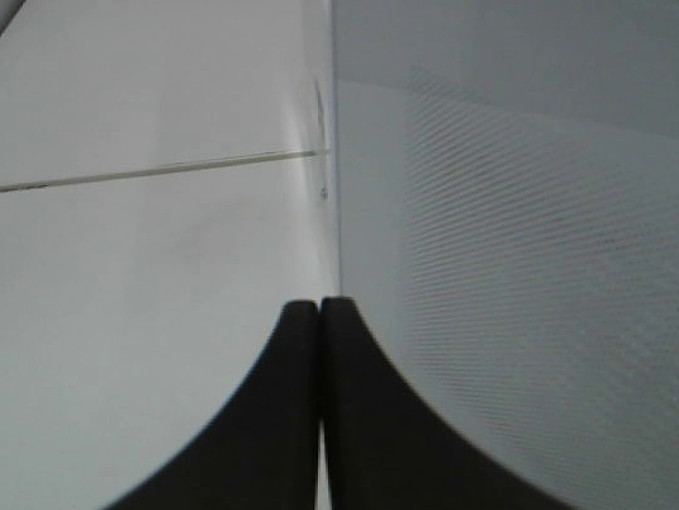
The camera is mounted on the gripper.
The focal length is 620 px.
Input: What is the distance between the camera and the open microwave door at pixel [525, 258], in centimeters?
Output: Roughly 20.8 centimeters.
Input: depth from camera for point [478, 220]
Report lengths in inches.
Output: Roughly 8.7 inches.
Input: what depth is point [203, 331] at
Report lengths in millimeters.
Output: Roughly 411 millimeters.
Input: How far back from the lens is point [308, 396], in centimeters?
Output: Roughly 8.7 centimeters.
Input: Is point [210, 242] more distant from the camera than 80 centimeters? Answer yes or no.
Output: No.
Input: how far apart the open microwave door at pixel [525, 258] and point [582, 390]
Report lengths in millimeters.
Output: Roughly 47 millimeters.
